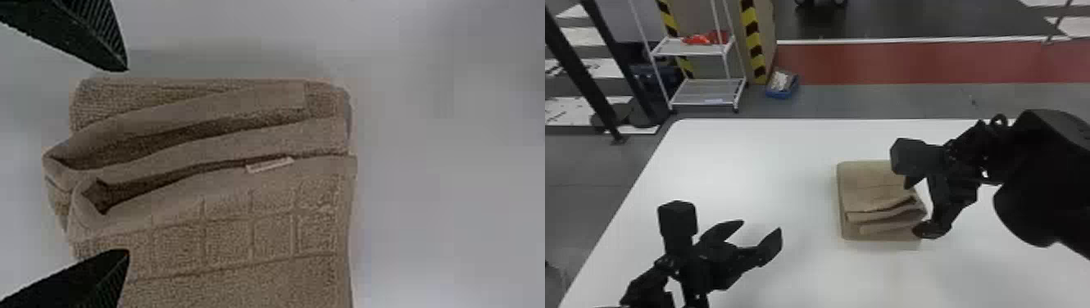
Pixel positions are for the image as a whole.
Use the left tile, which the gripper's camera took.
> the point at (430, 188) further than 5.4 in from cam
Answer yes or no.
yes
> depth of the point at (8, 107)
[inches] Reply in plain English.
Along the camera's viewing axis, the point at (8, 107) is 9.0 in out.
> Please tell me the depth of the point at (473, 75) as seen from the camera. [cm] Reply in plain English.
The point at (473, 75) sits 28.5 cm from the camera.
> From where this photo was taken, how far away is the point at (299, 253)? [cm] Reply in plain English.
The point at (299, 253) is at a depth of 24.1 cm.
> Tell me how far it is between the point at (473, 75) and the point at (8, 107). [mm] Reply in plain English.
The straight-line distance between the point at (473, 75) and the point at (8, 107) is 324 mm.
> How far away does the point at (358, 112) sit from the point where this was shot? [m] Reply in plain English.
The depth of the point at (358, 112) is 0.273 m.
